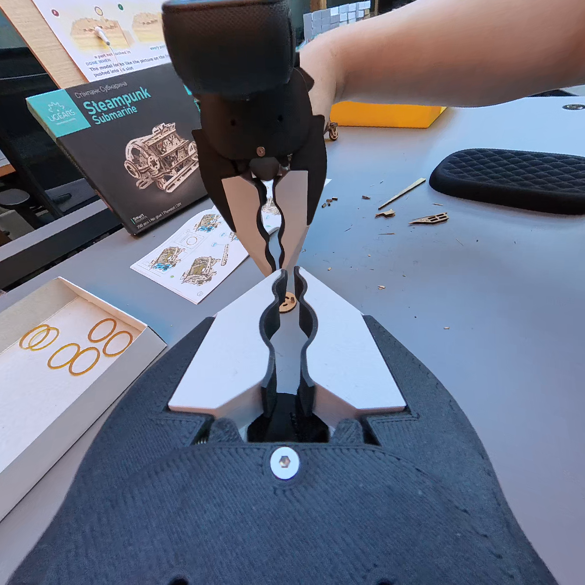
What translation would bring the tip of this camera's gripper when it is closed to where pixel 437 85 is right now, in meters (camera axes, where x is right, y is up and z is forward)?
(0.125, 0.163, 0.058)

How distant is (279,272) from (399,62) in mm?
214

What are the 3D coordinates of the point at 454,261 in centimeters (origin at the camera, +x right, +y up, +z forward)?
(16.6, 3.2, 25.0)

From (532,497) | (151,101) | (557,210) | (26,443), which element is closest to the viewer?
(532,497)

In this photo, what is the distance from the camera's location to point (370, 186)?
0.38 m

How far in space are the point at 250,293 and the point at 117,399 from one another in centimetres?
17.9

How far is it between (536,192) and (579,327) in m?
0.18

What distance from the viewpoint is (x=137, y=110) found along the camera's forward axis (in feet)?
1.10

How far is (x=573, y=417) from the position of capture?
0.15m

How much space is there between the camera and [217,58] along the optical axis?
83 mm

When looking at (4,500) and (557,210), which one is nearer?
(4,500)

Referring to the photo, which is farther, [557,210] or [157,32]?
[157,32]

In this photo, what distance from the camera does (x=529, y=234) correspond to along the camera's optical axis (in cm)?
26.0

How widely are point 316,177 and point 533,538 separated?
236 millimetres

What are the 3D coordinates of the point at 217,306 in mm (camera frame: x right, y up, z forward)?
(-79, -14, 258)

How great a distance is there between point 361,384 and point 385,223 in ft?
0.93

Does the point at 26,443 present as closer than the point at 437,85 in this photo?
Yes

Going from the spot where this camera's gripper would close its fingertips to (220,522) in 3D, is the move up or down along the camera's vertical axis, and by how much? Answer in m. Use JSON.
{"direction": "down", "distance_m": 0.054}

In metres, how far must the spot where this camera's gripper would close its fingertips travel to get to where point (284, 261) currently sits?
0.06

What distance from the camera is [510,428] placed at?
151 mm

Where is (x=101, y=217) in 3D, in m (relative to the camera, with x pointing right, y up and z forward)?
(-0.351, 0.139, 0.452)

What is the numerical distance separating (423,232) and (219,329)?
0.28 meters

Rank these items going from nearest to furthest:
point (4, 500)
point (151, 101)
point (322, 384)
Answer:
point (322, 384), point (4, 500), point (151, 101)

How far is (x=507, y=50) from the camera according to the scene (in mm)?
186

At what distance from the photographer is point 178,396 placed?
0.221ft

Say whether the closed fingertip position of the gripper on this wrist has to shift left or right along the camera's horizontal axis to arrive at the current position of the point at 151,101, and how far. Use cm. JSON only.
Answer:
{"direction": "left", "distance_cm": 19.8}

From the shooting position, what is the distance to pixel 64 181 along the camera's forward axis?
0.99 m
